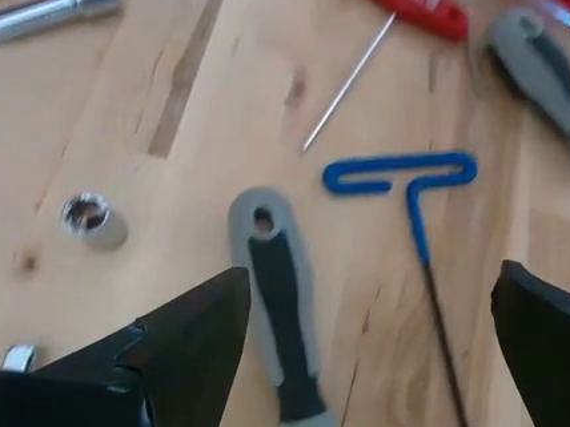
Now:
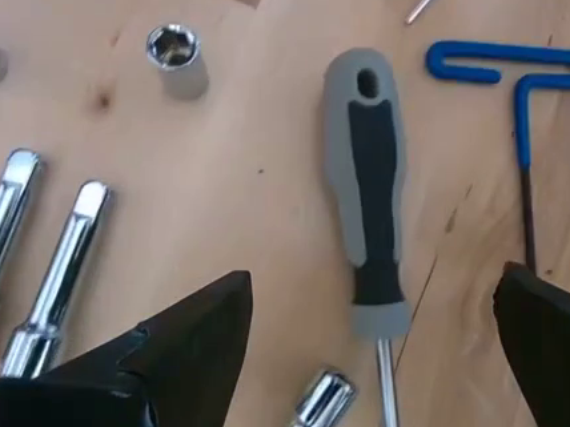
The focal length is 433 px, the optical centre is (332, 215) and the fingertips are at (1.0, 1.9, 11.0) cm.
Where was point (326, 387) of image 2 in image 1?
out of view
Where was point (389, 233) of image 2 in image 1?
[301, 352]
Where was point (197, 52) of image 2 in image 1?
[109, 214]
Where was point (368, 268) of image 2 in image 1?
[287, 385]
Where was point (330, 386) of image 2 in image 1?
out of view
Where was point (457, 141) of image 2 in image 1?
[361, 248]
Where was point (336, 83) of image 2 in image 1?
[237, 222]
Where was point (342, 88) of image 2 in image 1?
[242, 226]
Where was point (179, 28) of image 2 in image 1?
[89, 196]
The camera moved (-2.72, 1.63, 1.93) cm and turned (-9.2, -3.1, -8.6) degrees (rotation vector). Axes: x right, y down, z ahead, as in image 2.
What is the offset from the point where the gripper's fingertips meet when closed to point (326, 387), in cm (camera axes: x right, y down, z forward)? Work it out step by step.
In image 1: out of view, so can't triangulate
Estimated depth ≈ 14.6 cm
Right of the camera = (x - centre x) · depth / focal length = (326 - 332) · 14.6 / 433 = -0.2 cm
Down from the camera = (y - centre y) · depth / focal length = (387 - 215) · 14.6 / 433 = 5.8 cm
Offset = (right, down, depth) - fingertips = (-0.2, 5.8, 14.6) - (1.0, 1.9, 11.0) = (-1.2, 3.9, 3.6) cm
Between the fingers? no
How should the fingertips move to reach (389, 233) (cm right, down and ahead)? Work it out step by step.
In image 1: (301, 352)
Lens distortion: small
With the camera's turn undone = (301, 352) rotated by (9.2, 3.1, 8.6) degrees = (311, 274)
Disparity in x = 311 - 389 = -78 px
Pixels from centre = 311 - 332 = -21 px
Depth = (focal length · move right - pixels from centre · move ahead) / disparity = (433 · (-2.72) - (-21) · 1.93) / (-78) = (-1177.76 - (-40.53)) / (-78) = -1137.23 / (-78) = 14.6 cm
Right of the camera = (x - centre x) · depth / focal length = (389 - 332) · 14.6 / 433 = 1.9 cm
Down from the camera = (y - centre y) · depth / focal length = (233 - 215) · 14.6 / 433 = 0.6 cm
Offset = (right, down, depth) - fingertips = (1.9, 0.6, 14.6) - (1.0, 1.9, 11.0) = (0.9, -1.3, 3.6) cm
Between the fingers? no
